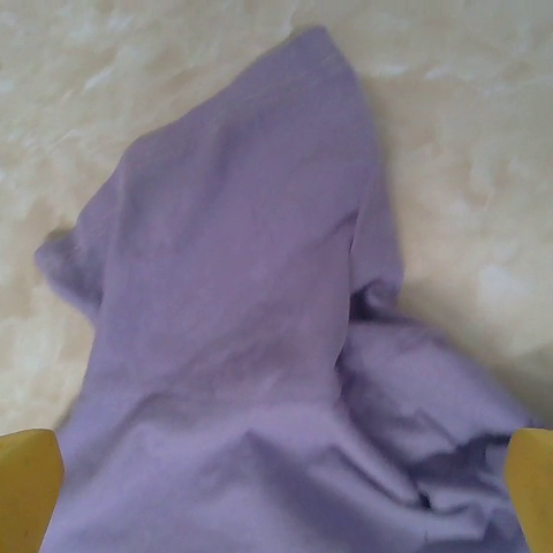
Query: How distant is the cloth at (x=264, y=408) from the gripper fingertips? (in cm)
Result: Looks like 11.3 cm.
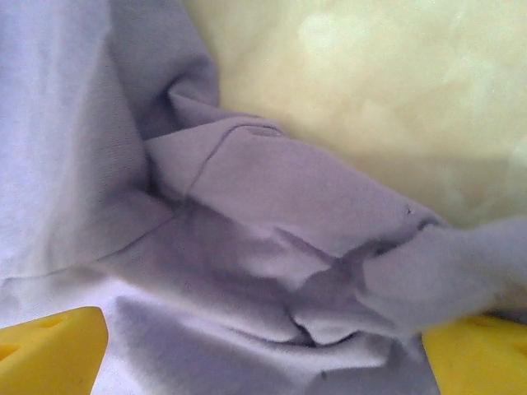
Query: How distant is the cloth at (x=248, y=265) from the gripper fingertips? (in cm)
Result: Looks like 2.1 cm.
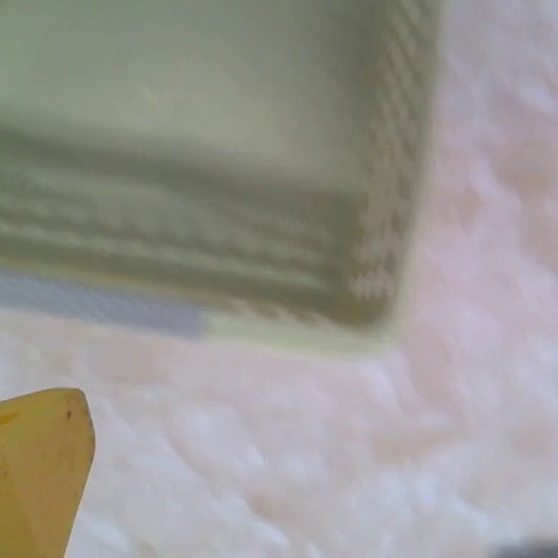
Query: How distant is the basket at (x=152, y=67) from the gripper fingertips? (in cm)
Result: Looks like 23.1 cm.
